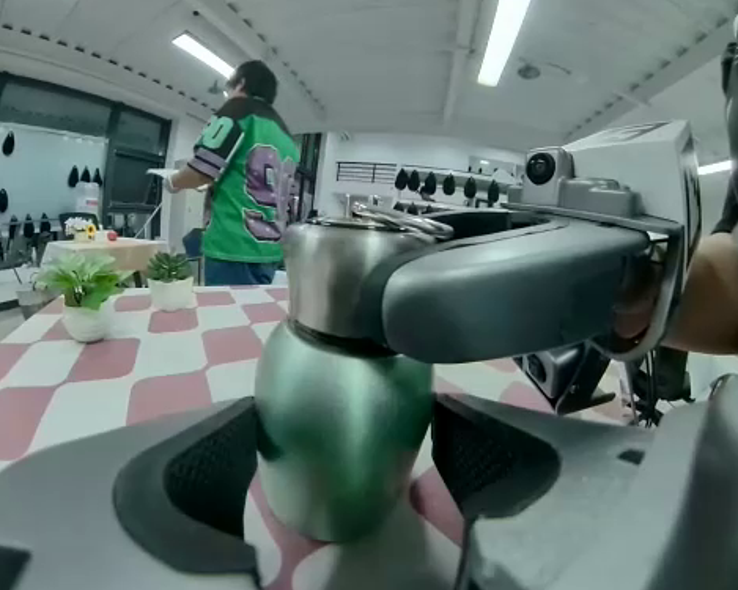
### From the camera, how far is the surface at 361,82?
235 cm

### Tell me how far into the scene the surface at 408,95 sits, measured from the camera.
255 cm

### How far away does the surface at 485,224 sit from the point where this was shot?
12 cm

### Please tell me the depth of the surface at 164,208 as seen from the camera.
278 cm

